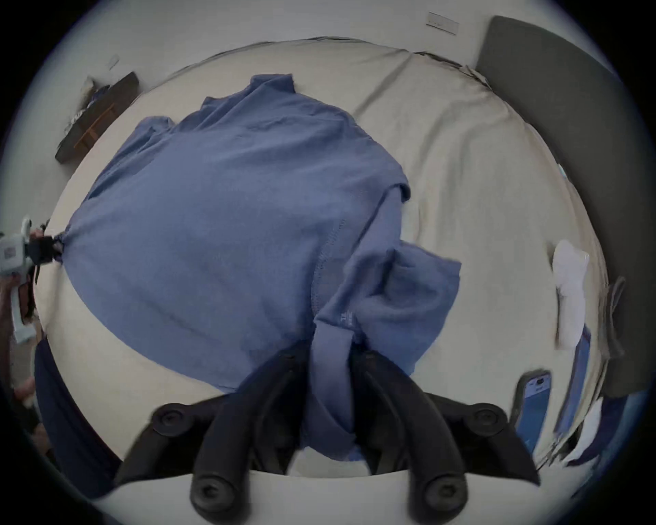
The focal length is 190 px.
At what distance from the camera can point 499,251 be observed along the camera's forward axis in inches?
5.32

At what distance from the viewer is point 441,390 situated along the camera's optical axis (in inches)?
3.98

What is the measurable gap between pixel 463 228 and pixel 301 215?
0.136 metres

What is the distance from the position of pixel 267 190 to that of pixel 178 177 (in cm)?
10.3

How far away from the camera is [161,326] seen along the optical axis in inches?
4.25

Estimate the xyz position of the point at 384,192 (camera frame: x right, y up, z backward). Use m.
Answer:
(0.043, 0.053, -0.137)

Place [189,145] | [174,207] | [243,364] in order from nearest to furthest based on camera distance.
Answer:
[243,364], [174,207], [189,145]

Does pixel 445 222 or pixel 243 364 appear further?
pixel 445 222

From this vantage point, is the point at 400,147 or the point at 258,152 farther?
the point at 400,147

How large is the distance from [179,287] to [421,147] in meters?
0.261

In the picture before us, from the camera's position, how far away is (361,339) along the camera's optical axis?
0.104 meters

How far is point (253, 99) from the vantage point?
174 millimetres

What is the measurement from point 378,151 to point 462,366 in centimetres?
19.2

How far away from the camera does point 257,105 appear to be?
6.93 inches

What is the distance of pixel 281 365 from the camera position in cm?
8.3

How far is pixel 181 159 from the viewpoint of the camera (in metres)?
0.149

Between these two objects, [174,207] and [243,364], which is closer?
[243,364]

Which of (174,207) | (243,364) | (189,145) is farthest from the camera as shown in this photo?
(189,145)

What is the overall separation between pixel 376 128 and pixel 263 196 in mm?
148

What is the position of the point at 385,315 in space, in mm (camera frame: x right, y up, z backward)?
(32, -29, -103)

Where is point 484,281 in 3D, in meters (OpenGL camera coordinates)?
(0.130, -0.015, -0.126)

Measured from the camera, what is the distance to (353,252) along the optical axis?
12.0 centimetres

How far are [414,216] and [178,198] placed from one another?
8.00 inches
